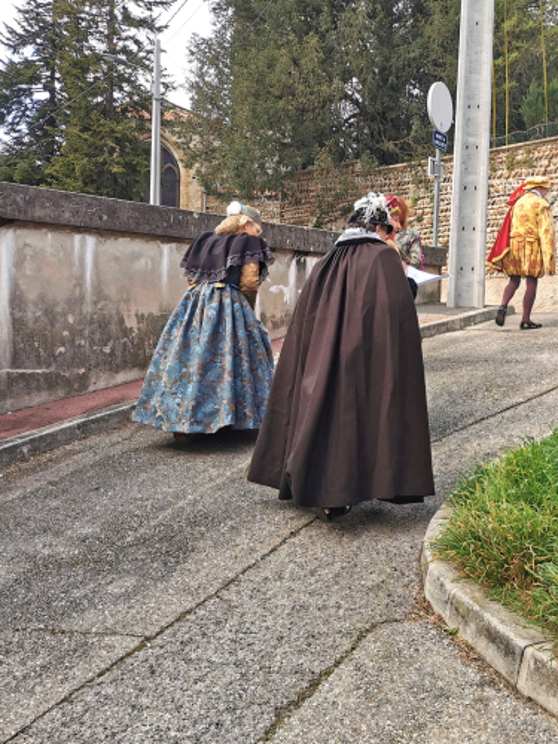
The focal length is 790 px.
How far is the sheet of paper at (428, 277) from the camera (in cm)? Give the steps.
Opposite edges: (405, 267), (448, 277)
Actual size ≈ 28.9 cm
Size in pixels = √((448 - 405)² + (277 - 267)²) = 44 px
Depth = focal length · actual size / size in pixels = 790 · 28.9 / 44 = 518.9 cm
